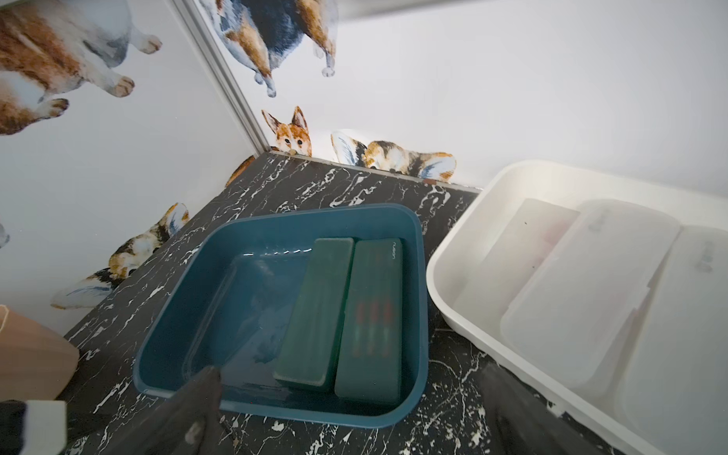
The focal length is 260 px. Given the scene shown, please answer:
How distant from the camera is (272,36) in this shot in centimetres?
50.2

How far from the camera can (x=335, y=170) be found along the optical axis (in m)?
0.583

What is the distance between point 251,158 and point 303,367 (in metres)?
0.608

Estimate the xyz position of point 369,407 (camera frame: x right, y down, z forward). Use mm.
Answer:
(5, 173, 271)

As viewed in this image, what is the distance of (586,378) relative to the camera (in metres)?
0.222

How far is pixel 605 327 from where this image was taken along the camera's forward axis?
0.798ft

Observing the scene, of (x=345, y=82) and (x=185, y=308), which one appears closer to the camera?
(x=185, y=308)

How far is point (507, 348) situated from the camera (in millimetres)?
227

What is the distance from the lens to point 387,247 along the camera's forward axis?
0.373 meters

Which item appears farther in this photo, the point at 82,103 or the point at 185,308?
the point at 82,103

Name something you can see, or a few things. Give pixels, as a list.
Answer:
- white storage box (446,300)

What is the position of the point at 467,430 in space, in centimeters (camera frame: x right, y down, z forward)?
(9.9, 18.2, 25.8)

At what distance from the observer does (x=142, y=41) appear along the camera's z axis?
1.636 feet

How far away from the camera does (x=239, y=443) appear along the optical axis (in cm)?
29.2

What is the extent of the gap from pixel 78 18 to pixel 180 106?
0.185 meters

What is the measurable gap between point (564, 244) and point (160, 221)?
0.757 m

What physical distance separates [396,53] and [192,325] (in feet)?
1.608

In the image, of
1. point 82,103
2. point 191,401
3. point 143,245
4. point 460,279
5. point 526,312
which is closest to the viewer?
point 191,401
